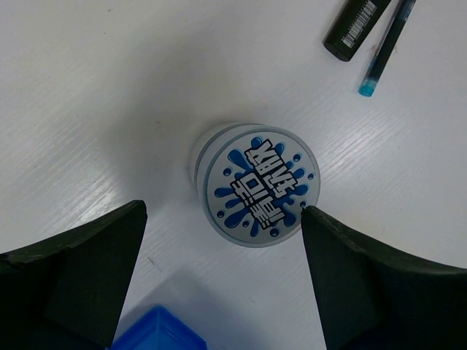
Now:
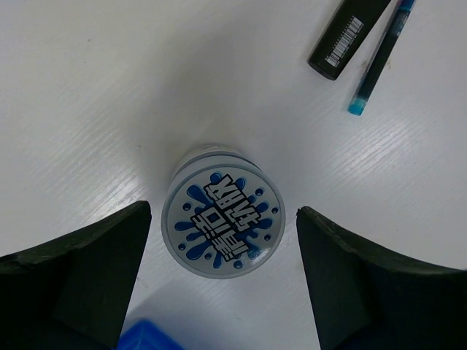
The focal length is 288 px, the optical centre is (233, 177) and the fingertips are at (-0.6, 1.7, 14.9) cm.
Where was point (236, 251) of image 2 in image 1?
[272, 218]
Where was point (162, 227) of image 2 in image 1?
[202, 193]
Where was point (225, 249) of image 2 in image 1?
[263, 216]
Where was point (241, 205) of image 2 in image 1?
[279, 171]
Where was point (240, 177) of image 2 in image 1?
[279, 142]
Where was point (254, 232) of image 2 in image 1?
[290, 198]
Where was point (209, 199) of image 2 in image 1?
[249, 164]
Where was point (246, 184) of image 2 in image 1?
[285, 149]
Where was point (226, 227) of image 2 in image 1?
[264, 193]
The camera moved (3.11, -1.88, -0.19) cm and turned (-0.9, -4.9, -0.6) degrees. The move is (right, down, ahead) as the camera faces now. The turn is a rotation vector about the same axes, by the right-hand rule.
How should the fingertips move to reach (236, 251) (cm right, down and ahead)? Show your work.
Same point in image 1: (272, 218)
Lens distortion: small
Without the rotation = (272, 218) rotated by (0.9, 4.9, 0.6) degrees = (297, 215)
Disparity in x = 297 - 236 = 61 px
Pixels from centre = 297 - 233 = 64 px
Depth = (focal length * move right - pixels from centre * move ahead) / disparity = (288 * 3.11 - 64 * (-0.19)) / 61 = (895.68 - (-12.16)) / 61 = 907.84 / 61 = 14.9 cm
Right of the camera = (x - centre x) * depth / focal length = (236 - 233) * 14.9 / 288 = 0.2 cm
Down from the camera = (y - centre y) * depth / focal length = (251 - 177) * 14.9 / 288 = 3.8 cm
Offset = (right, down, depth) - fingertips = (0.2, 3.8, 14.9) - (-0.6, 1.7, 14.9) = (0.8, 2.1, 0.0) cm
Between the fingers? maybe
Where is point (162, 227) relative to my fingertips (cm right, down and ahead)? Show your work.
Same point in image 1: (202, 193)
Lens distortion: small
Without the rotation = (202, 193) rotated by (0.9, 4.9, 0.6) degrees = (227, 188)
Disparity in x = 227 - 162 = 65 px
Pixels from centre = 227 - 233 = -6 px
Depth = (focal length * move right - pixels from centre * move ahead) / disparity = (288 * 3.11 - (-6) * (-0.19)) / 65 = (895.68 - 1.14) / 65 = 894.54 / 65 = 13.8 cm
Right of the camera = (x - centre x) * depth / focal length = (162 - 233) * 13.8 / 288 = -3.4 cm
Down from the camera = (y - centre y) * depth / focal length = (227 - 177) * 13.8 / 288 = 2.4 cm
Offset = (right, down, depth) - fingertips = (-3.4, 2.4, 13.8) - (-0.6, 1.7, 14.9) = (-2.8, 0.7, -1.1) cm
Between the fingers? maybe
